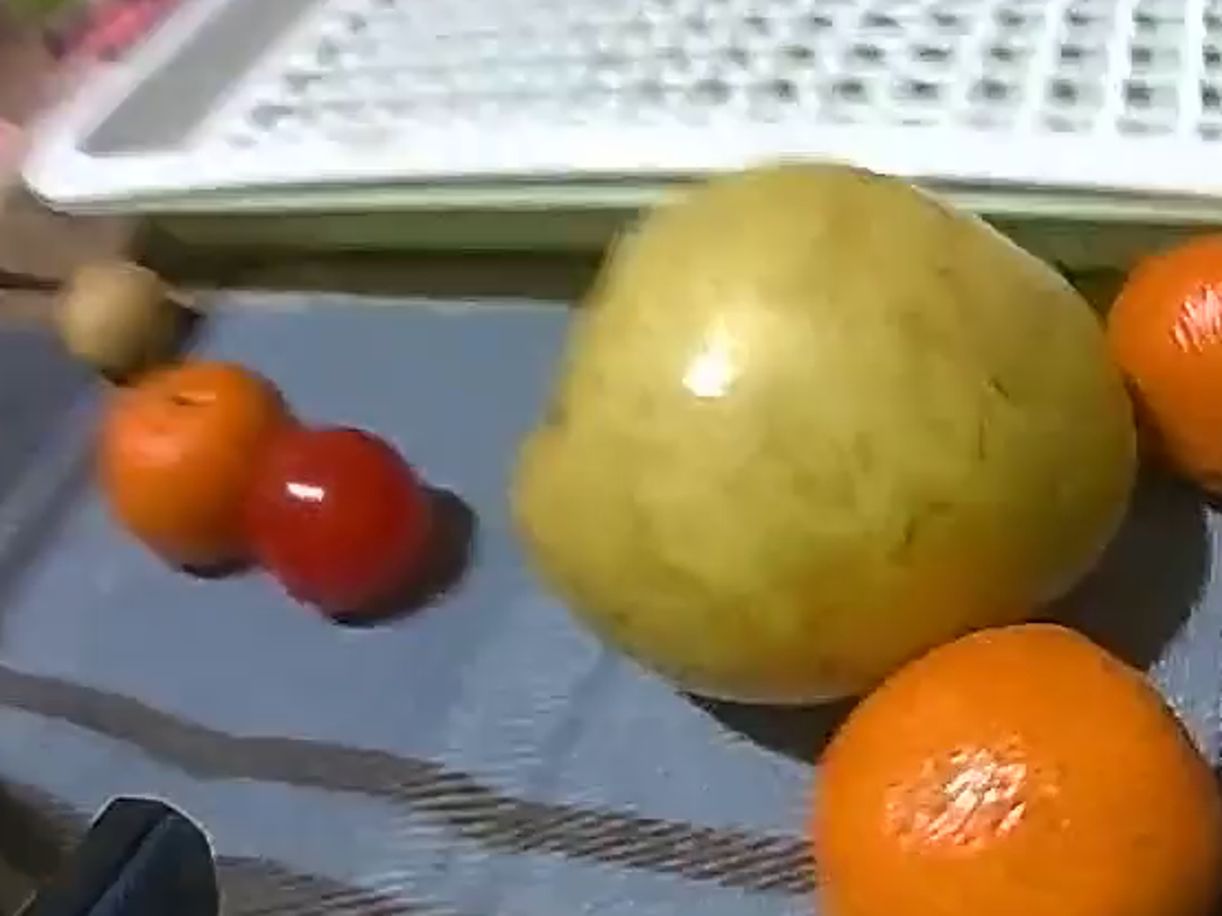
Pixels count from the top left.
Width-wise, the big yellow-green pear comes in at 64mm.
Seen from the camera, the big yellow-green pear lies at a depth of 138mm.
